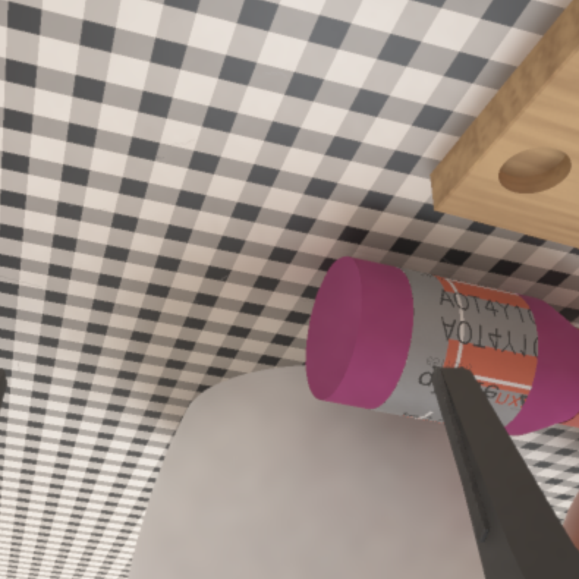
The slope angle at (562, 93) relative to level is 0°.
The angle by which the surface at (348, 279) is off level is 90°.
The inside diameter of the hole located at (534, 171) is 16 millimeters.
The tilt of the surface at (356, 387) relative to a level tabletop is 12°.
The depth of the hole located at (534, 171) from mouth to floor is 5 millimeters.
